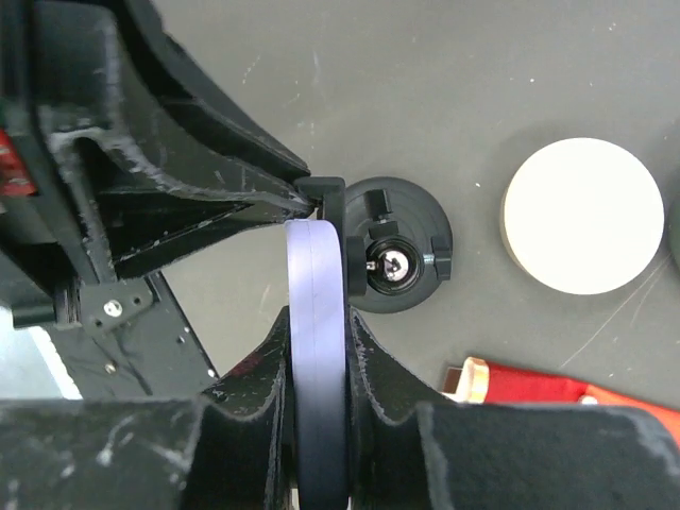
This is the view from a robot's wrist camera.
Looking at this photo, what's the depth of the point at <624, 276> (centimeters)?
30.0
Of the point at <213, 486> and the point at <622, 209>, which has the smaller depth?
point at <213, 486>
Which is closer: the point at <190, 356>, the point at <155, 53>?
point at <155, 53>
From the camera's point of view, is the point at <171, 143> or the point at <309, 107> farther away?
point at <309, 107>
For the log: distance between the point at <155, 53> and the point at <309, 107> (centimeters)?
29.5
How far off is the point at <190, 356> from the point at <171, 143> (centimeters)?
31.7
